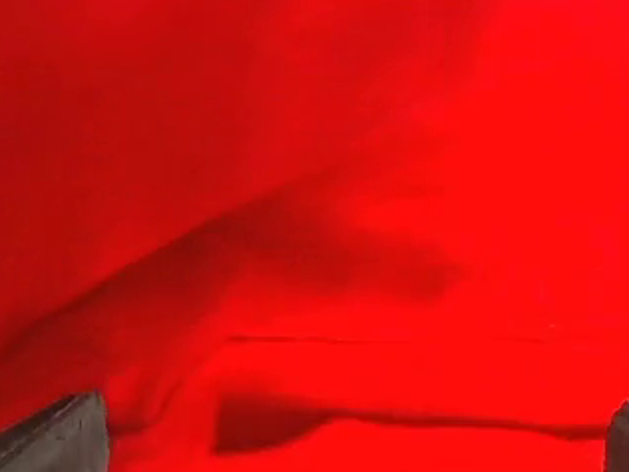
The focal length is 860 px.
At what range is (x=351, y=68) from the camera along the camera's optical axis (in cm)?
18.1

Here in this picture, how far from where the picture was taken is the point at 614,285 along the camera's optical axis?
0.244 meters

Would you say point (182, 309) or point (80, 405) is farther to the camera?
point (182, 309)

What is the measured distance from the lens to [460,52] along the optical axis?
0.631 feet

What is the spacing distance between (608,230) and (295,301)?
3.68 inches

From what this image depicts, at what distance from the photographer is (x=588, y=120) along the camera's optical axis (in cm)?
22.0

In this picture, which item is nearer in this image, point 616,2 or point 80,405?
point 80,405

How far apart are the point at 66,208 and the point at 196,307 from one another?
0.117 feet

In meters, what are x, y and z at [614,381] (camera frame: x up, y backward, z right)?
(-0.045, -0.263, 0.094)

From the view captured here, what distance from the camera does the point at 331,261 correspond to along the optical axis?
7.79 inches

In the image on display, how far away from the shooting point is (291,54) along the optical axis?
0.574 ft

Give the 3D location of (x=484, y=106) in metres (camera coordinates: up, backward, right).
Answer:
(0.030, -0.204, 0.040)

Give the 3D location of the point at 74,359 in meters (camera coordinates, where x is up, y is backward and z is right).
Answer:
(-0.026, -0.179, -0.050)

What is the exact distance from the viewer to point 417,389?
0.228m

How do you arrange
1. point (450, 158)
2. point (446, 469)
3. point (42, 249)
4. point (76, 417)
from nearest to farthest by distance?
1. point (76, 417)
2. point (42, 249)
3. point (450, 158)
4. point (446, 469)

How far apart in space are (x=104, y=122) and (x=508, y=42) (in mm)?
93

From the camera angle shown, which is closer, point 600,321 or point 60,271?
point 60,271

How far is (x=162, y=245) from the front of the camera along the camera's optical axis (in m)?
0.181

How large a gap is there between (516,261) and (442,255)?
25 mm

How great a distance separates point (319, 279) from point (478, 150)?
0.050 metres

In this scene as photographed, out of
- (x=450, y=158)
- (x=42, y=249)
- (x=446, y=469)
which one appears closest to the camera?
(x=42, y=249)

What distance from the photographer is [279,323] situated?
200mm

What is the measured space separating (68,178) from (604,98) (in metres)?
0.134
